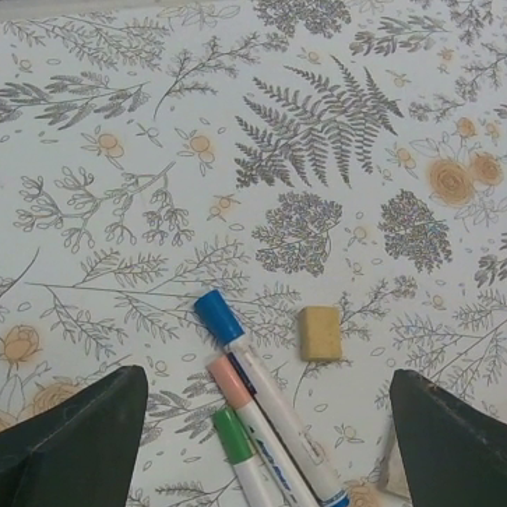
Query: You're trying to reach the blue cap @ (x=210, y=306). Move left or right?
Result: The answer is left.
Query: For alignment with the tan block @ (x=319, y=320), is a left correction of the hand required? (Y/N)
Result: N
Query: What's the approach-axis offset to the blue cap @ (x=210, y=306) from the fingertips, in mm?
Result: 121 mm from the fingertips.
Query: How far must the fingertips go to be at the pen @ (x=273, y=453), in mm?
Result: roughly 164 mm
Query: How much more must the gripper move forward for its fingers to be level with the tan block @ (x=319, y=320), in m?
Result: 0.128 m.
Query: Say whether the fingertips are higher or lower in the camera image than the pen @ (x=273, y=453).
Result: In the camera image, the fingertips appear higher than the pen @ (x=273, y=453).
